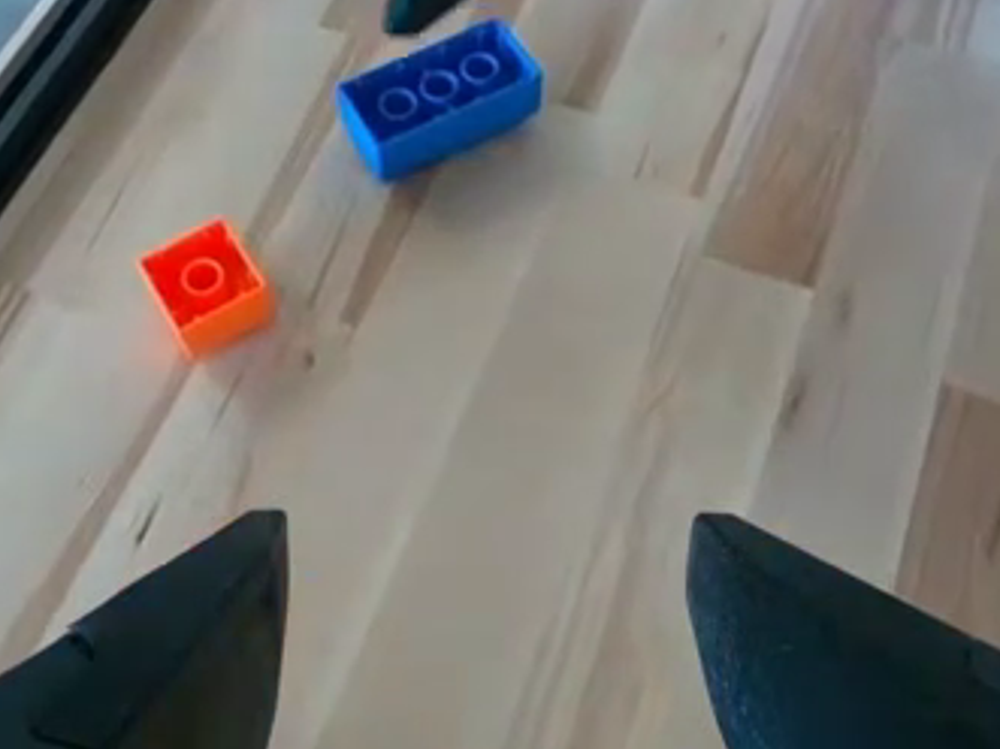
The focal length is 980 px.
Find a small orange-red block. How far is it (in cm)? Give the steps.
Location: (209, 288)
Opposite edges: (182, 235), (237, 340)
Span in pixels = √((237 - 182)² + (340 - 235)²) = 119 px
True span ≈ 3.8 cm
Distance from the camera = focal length · true span / span in pixels = 980 · 3.8 / 119 = 31.3 cm
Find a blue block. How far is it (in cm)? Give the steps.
Location: (445, 98)
Opposite edges: (350, 139), (530, 61)
Span in pixels = √((530 - 350)² + (139 - 61)²) = 196 px
True span ≈ 6.8 cm
Distance from the camera = focal length · true span / span in pixels = 980 · 6.8 / 196 = 34.0 cm
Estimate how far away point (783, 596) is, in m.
0.084
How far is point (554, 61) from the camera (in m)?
0.365
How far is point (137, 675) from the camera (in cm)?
6.9
